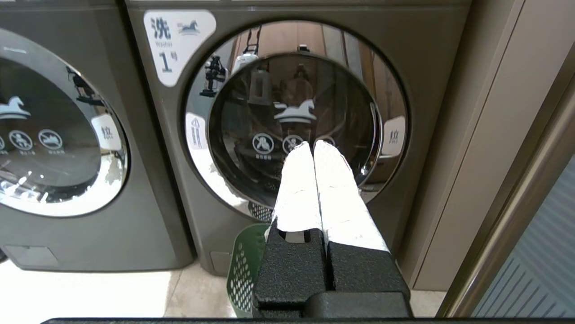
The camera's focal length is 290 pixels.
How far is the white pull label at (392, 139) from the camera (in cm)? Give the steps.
Physical span ≈ 9.5 cm
Edge pixels: (391, 156), (395, 117)
Span in the image = sqrt((395 - 391)^2 + (156 - 117)^2) = 39 px
Distance from the camera = focal length * physical span / span in the image = 290 * 9.5 / 39 = 70.6 cm
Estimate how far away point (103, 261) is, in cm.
99.5
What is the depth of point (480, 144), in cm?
65.4
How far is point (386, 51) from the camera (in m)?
0.569
